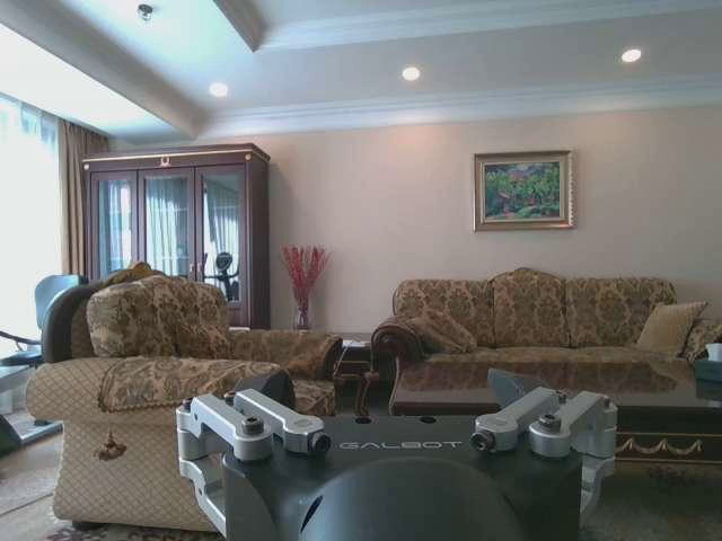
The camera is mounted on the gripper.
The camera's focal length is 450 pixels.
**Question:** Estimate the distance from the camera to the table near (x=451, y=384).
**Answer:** 1.92 meters.

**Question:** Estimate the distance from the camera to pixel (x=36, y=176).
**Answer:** 3.52 meters.

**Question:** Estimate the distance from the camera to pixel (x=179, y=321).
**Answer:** 2.01 meters.

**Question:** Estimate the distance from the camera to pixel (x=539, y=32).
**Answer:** 2.79 meters.

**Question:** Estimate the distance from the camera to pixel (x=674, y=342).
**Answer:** 2.78 meters.

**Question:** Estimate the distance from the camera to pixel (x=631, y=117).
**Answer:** 3.54 meters.

